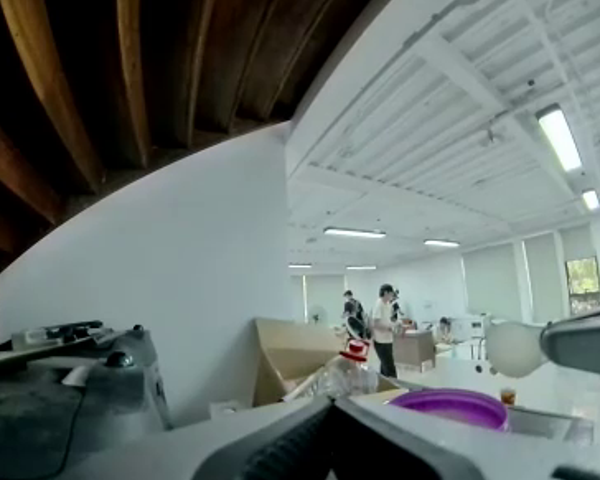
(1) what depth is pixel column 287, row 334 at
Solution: It's about 137.7 cm away.
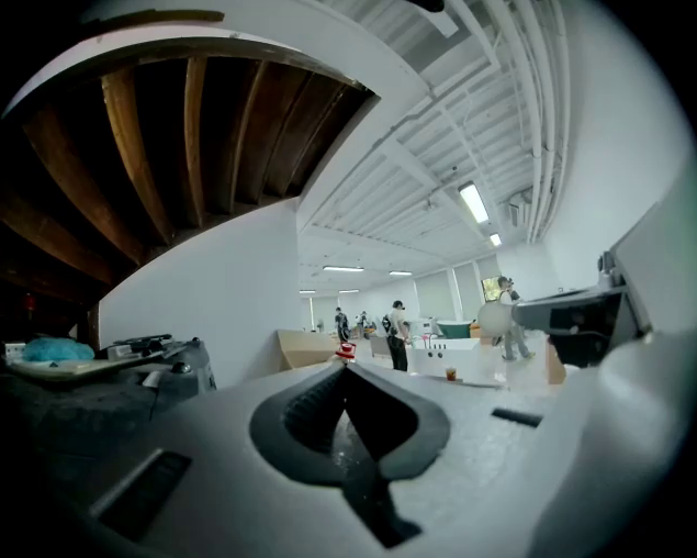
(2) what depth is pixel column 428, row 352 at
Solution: It's about 271.1 cm away.
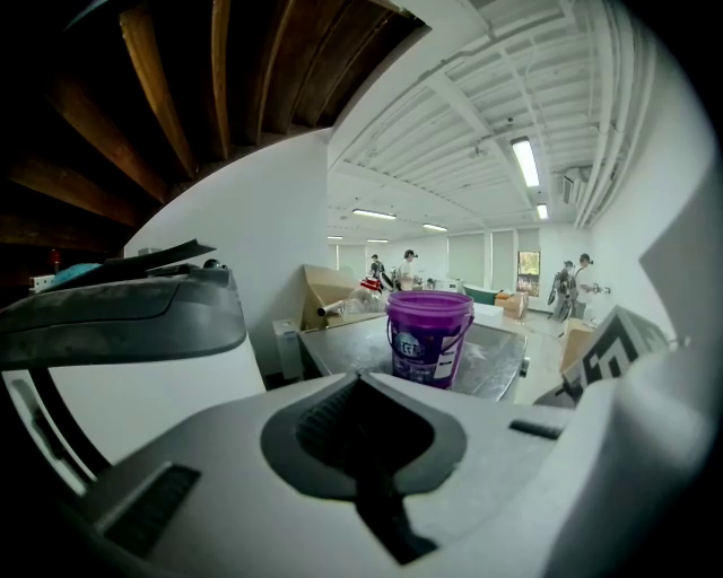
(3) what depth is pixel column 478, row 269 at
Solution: It's about 477.4 cm away.
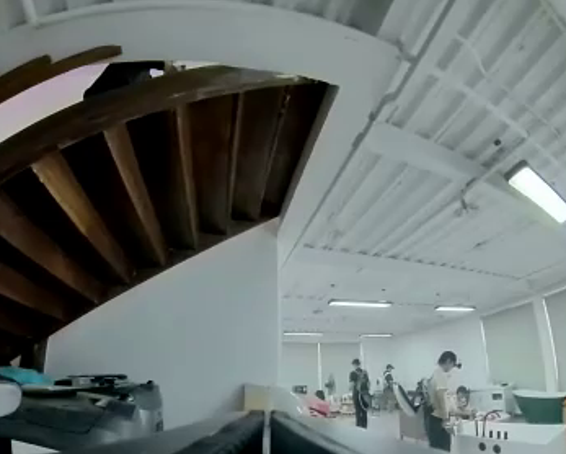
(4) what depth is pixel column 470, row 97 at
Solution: It's about 129.6 cm away.
